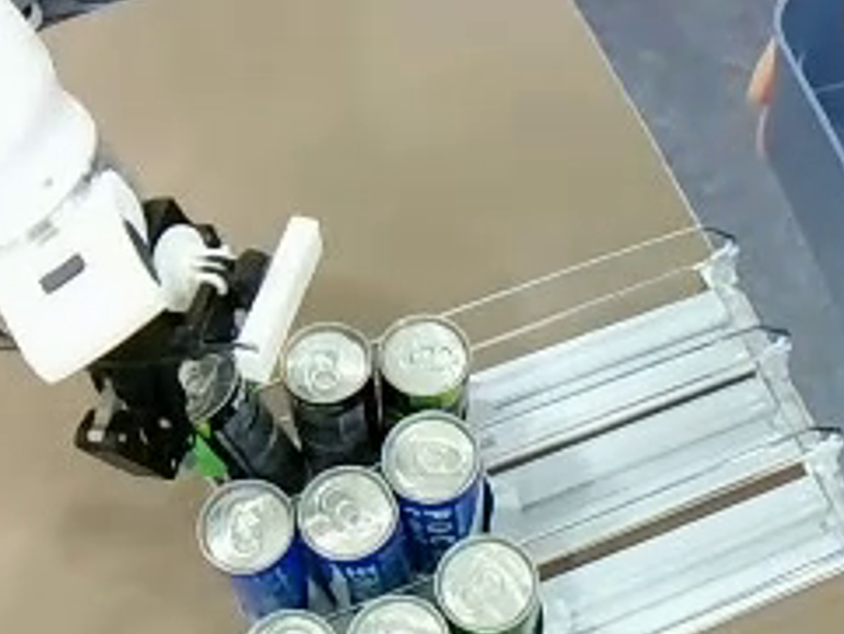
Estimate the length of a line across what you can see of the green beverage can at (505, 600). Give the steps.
True span ≈ 4.8 cm
Edge pixels: (446, 620), (539, 589)
Span in pixels = sqrt((539 - 446)^2 + (620 - 589)^2) = 98 px
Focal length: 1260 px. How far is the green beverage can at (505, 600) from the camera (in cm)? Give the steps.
Distance = focal length * true span / span in pixels = 1260 * 4.8 / 98 = 61.7 cm
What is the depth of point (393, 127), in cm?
91.0
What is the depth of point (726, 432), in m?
0.803
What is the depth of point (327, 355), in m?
0.677
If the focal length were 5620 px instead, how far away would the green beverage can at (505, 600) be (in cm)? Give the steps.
Distance = focal length * true span / span in pixels = 5620 * 4.8 / 98 = 275.3 cm
